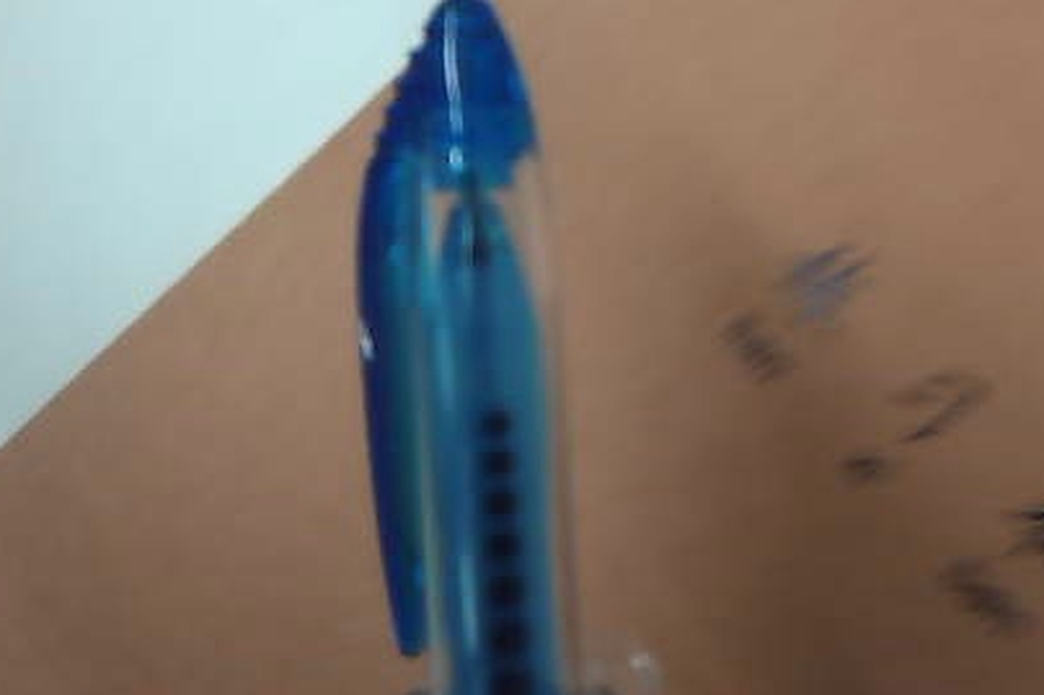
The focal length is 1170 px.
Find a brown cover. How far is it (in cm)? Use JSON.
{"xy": [1001, 164], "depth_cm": 16.5}
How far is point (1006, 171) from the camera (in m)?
0.164
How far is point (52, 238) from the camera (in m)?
0.205
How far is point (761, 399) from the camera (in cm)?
16.8
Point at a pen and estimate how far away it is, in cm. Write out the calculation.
Location: (463, 425)
Edge pixels: (370, 451), (548, 436)
Apparent span = sqrt((548 - 370)^2 + (451 - 436)^2) = 179 px
Actual span ≈ 1.4 cm
Depth = focal length * actual span / apparent span = 1170 * 1.4 / 179 = 9.2 cm
